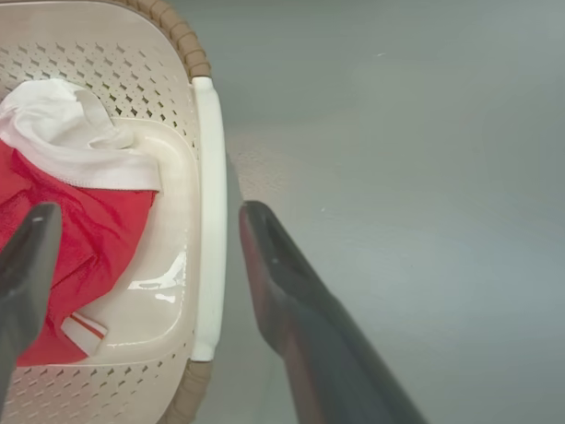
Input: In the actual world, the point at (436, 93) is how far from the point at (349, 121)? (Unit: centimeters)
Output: 6.0 cm.
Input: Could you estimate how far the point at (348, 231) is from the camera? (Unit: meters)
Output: 0.332 m.
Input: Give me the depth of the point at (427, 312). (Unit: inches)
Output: 12.7 in.
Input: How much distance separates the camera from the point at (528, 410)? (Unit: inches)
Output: 12.1 in.
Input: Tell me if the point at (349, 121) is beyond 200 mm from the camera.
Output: Yes.
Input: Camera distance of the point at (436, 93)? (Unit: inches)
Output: 13.8 in.
